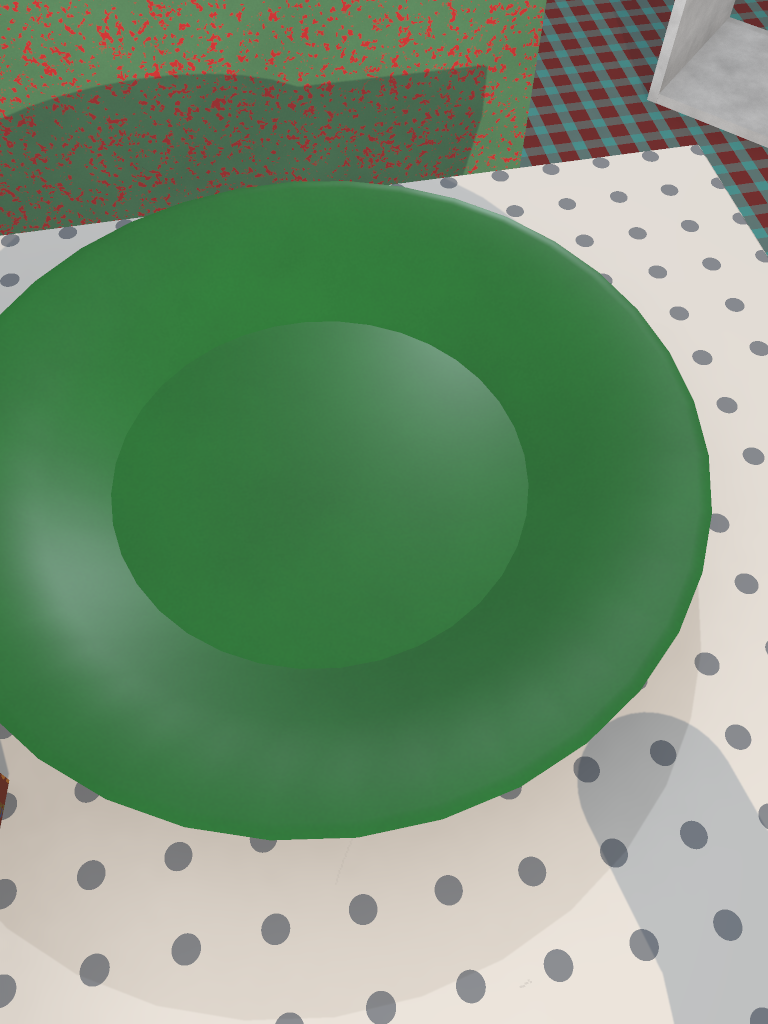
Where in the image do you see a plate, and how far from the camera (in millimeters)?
[334, 509], 220 millimeters

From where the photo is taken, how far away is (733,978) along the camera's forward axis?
0.17 meters

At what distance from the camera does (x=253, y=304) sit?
0.25 metres

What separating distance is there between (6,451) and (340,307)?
97 millimetres

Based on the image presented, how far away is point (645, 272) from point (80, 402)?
16.7 centimetres

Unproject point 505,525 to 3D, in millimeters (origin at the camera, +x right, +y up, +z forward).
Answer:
(30, -3, 218)

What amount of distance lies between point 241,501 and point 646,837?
4.67 inches

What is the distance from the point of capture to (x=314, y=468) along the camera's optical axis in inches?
8.91

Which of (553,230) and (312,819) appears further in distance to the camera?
(553,230)

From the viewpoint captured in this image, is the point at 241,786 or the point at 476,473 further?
the point at 476,473

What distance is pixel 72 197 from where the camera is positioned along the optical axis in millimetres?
477

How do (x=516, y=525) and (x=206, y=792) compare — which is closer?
(x=206, y=792)

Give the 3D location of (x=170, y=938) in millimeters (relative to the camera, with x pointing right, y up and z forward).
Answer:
(-41, -82, 173)

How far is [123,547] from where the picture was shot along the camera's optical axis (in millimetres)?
214

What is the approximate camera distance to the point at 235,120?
18.07 inches

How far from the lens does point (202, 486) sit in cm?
22.3

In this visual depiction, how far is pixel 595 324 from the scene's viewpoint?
236 millimetres

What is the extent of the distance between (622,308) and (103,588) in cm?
14.8
